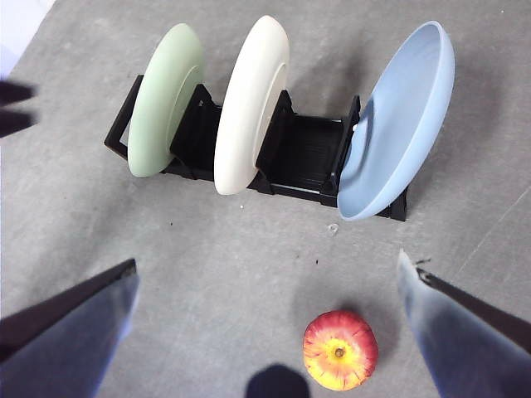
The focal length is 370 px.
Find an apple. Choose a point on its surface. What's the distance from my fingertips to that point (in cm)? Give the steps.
Where the fingertips would meet: pixel (271, 270), depth ≈ 13.4 cm
Apple: pixel (340, 347), depth ≈ 33.9 cm
Ahead = object depth - fingertip depth = 33.9 - 13.4 = 20.5 cm
Right of the fingertips ≈ 6.2 cm
Down from the fingertips ≈ 11.0 cm
Total distance = sqrt(ahead^2 + right^2 + down^2) = sqrt(20.5^2 + 6.2^2 + 11.0^2) = 24.1 cm
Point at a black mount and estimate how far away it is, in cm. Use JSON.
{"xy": [303, 152], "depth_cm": 49.0}
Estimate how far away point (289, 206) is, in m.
0.48
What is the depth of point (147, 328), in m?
0.47
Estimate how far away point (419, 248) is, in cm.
40.7
